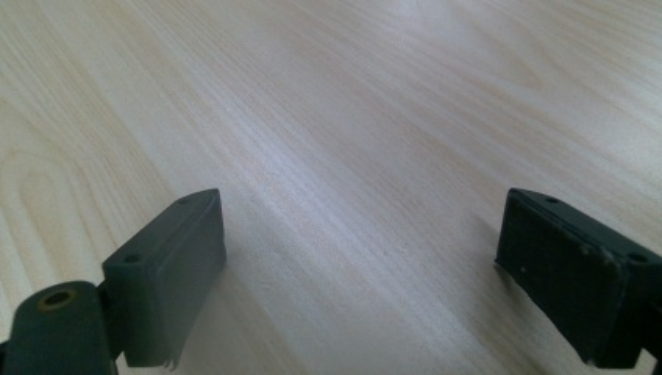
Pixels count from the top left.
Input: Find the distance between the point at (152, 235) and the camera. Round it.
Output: 7 cm
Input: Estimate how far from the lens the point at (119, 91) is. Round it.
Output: 13 cm
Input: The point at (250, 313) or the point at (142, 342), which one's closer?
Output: The point at (142, 342)
